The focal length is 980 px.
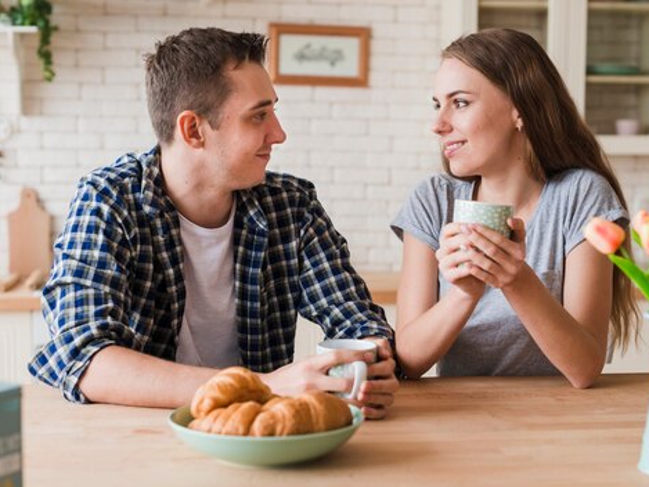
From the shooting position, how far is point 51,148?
12.9 feet

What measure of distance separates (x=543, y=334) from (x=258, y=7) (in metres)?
2.41

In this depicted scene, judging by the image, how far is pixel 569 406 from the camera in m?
1.79

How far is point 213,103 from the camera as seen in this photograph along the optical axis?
217 centimetres

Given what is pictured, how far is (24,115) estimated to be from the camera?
154 inches

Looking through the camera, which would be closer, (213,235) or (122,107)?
(213,235)

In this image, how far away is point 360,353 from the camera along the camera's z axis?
5.53ft

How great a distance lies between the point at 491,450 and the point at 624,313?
952 mm

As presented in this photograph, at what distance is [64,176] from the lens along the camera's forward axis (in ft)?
13.0

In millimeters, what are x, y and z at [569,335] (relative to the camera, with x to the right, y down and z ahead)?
(490, 184, 1942)

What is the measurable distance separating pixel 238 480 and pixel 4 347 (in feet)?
7.46

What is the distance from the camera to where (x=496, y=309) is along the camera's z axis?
7.32ft

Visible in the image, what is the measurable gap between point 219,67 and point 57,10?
1.94m

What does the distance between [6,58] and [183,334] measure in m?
2.13

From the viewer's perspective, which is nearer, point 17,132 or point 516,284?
point 516,284

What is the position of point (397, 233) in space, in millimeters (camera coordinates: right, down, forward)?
(179, -25, 2389)

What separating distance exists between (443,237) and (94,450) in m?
0.72

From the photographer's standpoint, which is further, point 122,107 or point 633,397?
point 122,107

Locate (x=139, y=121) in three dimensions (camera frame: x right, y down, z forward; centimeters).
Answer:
(-74, -49, 394)

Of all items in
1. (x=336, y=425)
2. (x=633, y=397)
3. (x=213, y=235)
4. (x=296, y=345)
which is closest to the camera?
(x=336, y=425)

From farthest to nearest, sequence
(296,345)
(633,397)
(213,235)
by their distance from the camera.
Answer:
(296,345), (213,235), (633,397)

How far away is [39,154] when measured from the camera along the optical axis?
3.93 m

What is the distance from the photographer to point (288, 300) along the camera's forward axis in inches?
91.5
